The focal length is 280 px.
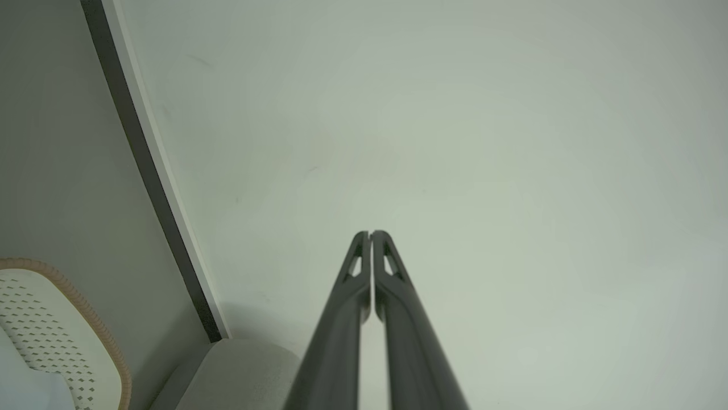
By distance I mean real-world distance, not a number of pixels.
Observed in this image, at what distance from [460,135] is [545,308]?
0.547 meters

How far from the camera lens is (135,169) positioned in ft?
1.872

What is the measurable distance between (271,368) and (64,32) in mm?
747

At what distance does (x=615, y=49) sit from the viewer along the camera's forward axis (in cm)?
46.7

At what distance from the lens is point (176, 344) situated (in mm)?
689

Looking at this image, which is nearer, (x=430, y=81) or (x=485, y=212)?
(x=430, y=81)

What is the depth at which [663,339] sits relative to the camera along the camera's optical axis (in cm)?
77.7

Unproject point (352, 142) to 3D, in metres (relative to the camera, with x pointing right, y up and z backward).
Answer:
(-0.022, 0.149, -0.553)

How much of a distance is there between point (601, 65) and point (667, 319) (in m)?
0.760

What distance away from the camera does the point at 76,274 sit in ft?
1.467

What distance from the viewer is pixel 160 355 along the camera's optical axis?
0.638 metres

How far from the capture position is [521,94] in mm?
507

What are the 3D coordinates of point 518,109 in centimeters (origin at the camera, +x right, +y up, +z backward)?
(29.3, 20.4, -51.9)

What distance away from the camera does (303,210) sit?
2.053ft

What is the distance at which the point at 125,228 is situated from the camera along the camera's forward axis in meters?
0.549

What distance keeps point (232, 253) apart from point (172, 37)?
45.9cm

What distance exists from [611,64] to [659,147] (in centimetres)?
21.6

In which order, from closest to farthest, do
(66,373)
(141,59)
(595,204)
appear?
(66,373)
(141,59)
(595,204)

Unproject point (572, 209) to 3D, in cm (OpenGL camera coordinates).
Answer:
(46.5, 1.7, -60.9)

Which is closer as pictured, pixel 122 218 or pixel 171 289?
pixel 122 218

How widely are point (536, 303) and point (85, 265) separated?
3.266 ft

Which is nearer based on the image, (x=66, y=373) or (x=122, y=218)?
(x=66, y=373)

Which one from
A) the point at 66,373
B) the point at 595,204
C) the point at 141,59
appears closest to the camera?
the point at 66,373
